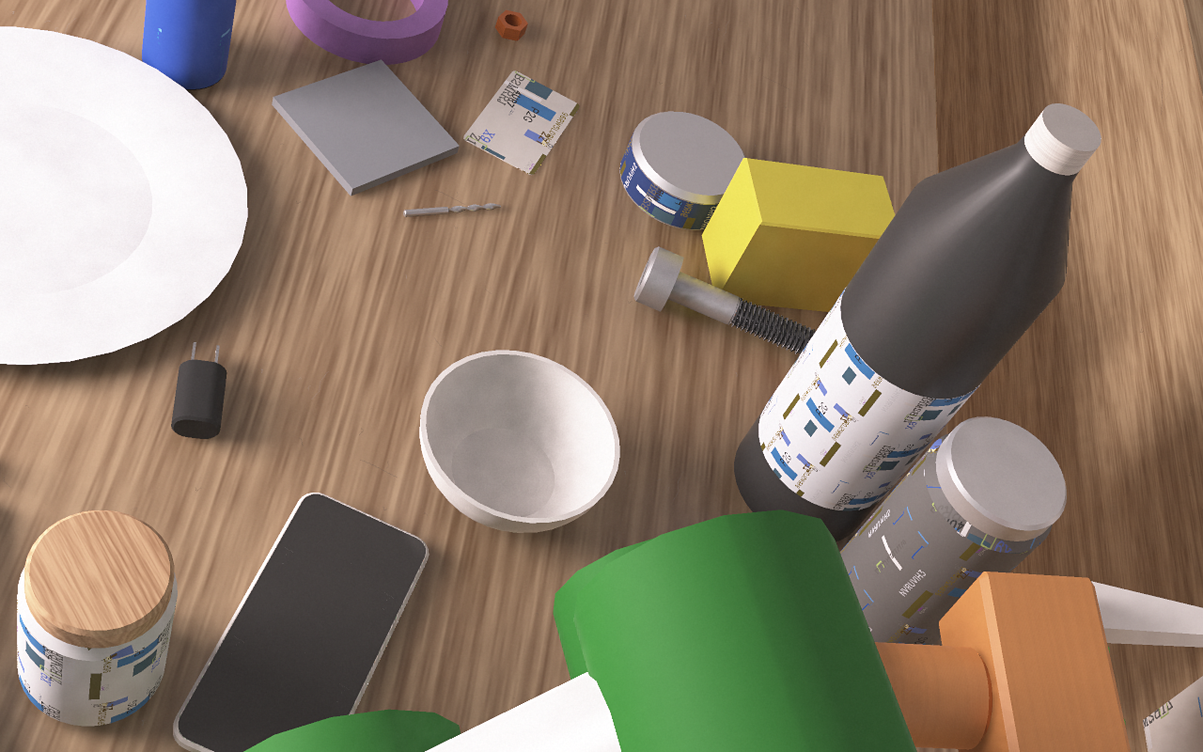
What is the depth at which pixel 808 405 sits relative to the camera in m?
0.824

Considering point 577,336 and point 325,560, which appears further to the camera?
point 577,336

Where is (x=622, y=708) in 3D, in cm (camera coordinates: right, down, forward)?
(0.7, 10.3, 46.2)

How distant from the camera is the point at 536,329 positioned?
3.045 ft

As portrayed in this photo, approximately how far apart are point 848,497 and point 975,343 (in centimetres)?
14.8

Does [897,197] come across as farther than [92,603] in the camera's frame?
Yes

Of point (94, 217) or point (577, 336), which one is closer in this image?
point (94, 217)

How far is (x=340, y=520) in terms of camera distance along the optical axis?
2.620 feet

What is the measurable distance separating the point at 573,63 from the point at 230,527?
46.3cm

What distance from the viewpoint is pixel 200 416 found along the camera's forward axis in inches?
31.35

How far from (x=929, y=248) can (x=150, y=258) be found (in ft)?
1.448

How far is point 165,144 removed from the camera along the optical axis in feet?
2.993

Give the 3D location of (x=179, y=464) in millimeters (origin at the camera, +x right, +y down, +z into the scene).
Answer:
(-226, 47, 798)

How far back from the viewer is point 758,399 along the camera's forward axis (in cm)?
94.9

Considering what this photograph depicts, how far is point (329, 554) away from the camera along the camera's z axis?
2.575 feet

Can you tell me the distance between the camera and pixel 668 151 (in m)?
1.008

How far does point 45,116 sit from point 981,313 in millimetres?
565

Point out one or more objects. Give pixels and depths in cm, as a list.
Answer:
- plug (199, 398): 80.3 cm
- tile (365, 126): 97.6 cm
